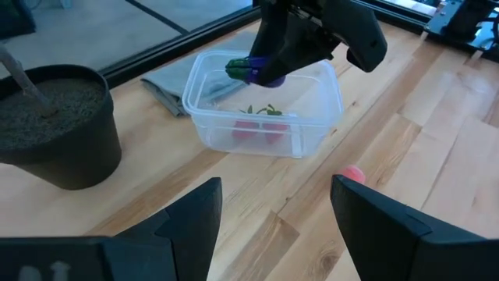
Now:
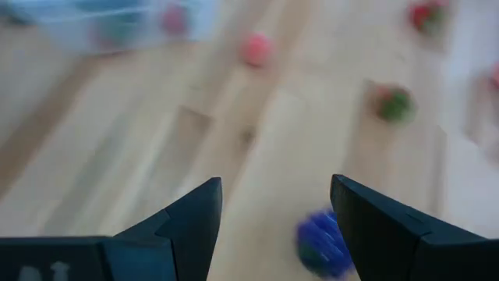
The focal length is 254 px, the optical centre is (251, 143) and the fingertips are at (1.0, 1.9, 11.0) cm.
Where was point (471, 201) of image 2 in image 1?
out of view
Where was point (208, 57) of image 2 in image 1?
[304, 176]
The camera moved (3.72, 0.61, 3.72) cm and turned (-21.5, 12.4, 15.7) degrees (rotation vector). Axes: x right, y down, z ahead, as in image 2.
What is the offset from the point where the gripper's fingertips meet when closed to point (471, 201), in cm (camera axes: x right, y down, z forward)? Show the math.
Same point in image 1: out of view, so can't triangulate
Depth ≈ 24.6 cm
Right of the camera ≈ 21.6 cm
Down from the camera ≈ 5.8 cm
From the fingertips = (right, down, depth) − fingertips = (21.6, 5.8, 24.6) − (1.0, 1.9, 11.0) = (20.6, 3.9, 13.6) cm
Between the fingers? no
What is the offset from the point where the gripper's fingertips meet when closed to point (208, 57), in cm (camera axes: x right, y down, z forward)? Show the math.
Same point in image 1: (304, 176)
Lens distortion: small
Without the rotation = (304, 176) rotated by (21.5, -12.4, -15.7) degrees = (243, 72)
Disparity in x = 243 − 208 = 35 px
Pixels from centre = 243 − 251 = -8 px
Depth = (focal length × move right − pixels from centre × move ahead) / disparity = (254 × 3.72 − (-8) × 3.72) / 35 = (944.88 − (-29.76)) / 35 = 974.64 / 35 = 27.8 cm
Right of the camera = (x − centre x) × depth / focal length = (208 − 251) × 27.8 / 254 = -4.7 cm
Down from the camera = (y − centre y) × depth / focal length = (57 − 143) × 27.8 / 254 = -9.4 cm
From the fingertips = (right, down, depth) − fingertips = (-4.7, -9.4, 27.8) − (1.0, 1.9, 11.0) = (-5.7, -11.3, 16.8) cm
Between the fingers? no
